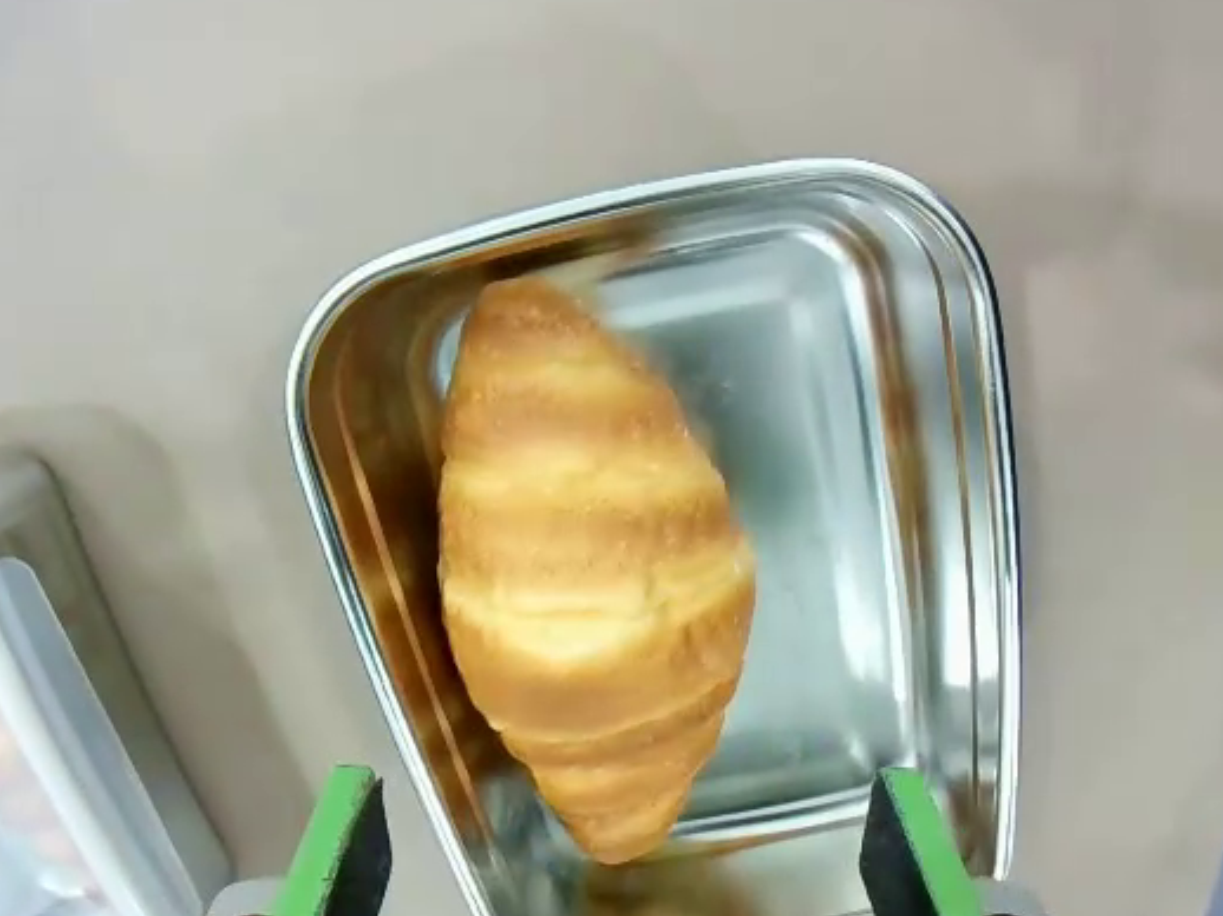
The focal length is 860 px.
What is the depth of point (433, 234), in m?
0.187
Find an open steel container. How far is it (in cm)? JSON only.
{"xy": [907, 508], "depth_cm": 19.8}
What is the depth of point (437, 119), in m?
0.177
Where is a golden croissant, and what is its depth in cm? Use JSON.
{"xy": [593, 593], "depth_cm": 16.3}
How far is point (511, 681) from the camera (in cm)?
17.1
